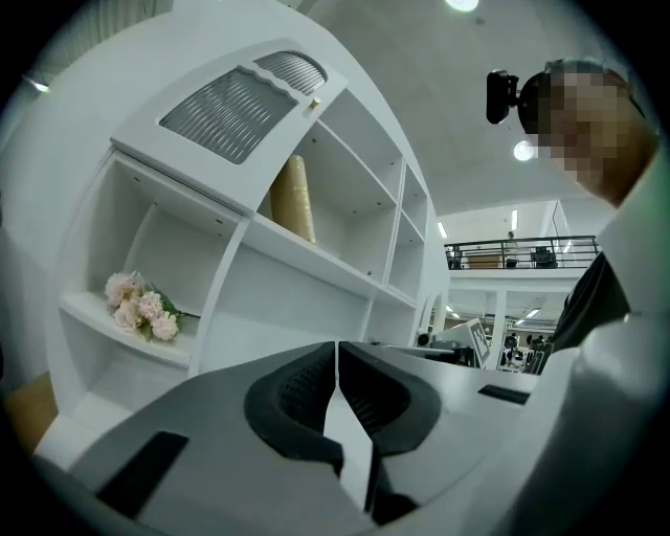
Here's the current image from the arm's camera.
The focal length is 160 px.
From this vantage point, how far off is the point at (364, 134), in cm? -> 58.4 cm
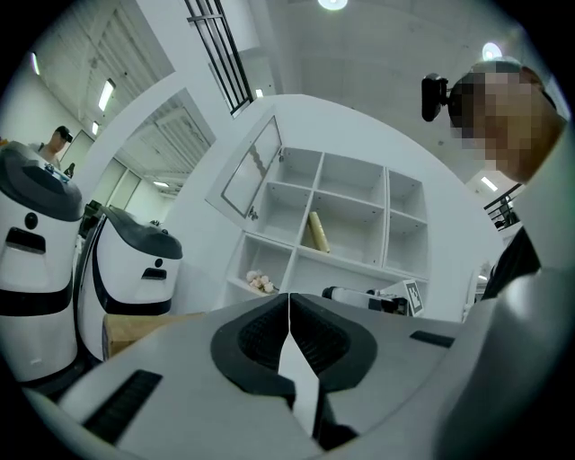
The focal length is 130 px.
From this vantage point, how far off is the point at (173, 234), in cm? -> 110.2 cm
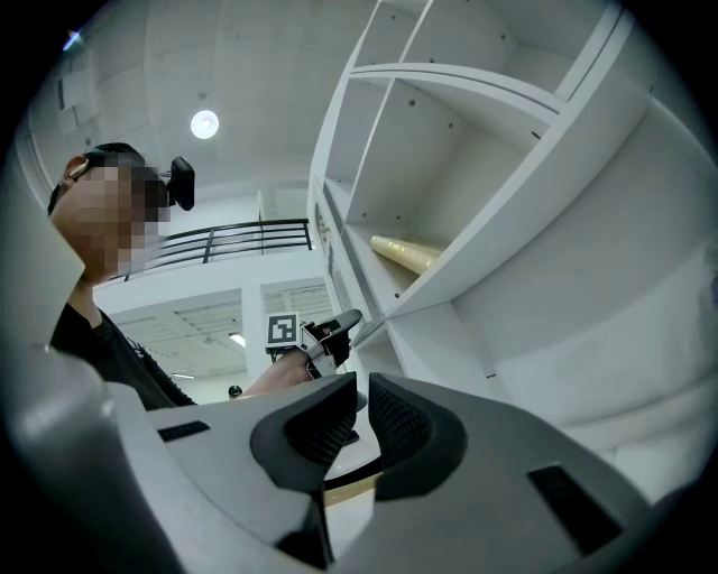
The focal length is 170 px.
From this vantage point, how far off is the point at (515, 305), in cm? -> 31.1 cm
